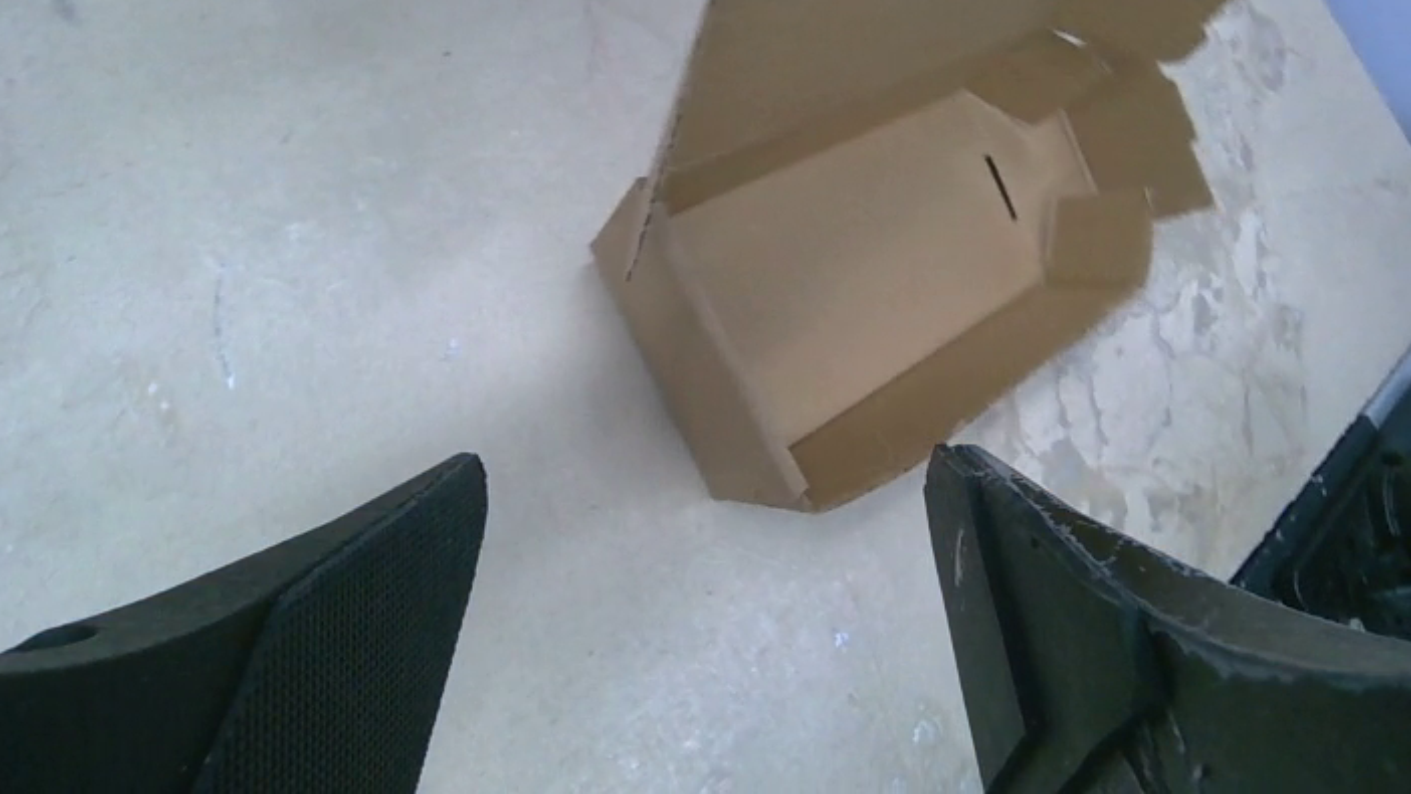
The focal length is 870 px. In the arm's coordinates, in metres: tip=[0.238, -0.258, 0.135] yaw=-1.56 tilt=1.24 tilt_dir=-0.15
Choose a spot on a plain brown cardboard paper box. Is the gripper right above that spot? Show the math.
Plain brown cardboard paper box: at (873, 240)
Spot straight below the gripper: (560, 538)
Error right in the picture ≈ 0.106 m
Error up in the picture ≈ 0.114 m
Picture right, in the arm's axes = (cos(yaw), sin(yaw)) = (cos(-1.56), sin(-1.56)) = (0.011, -1.000)
Picture up, in the arm's axes = (-sin(yaw), cos(yaw)) = (1.000, 0.011)
Move = error right × picture right + error up × picture up = 0.106 × (0.011, -1.000) + 0.114 × (1.000, 0.011) = (0.115, -0.105) m
Goal = tip + move = (0.238, -0.258) + (0.115, -0.105) = (0.353, -0.363) m
Distance to move = √(0.115² + (-0.105)²) = 0.156 m
Lined up (within 0.02 m)? 0.156 ≥ 0.02, so no
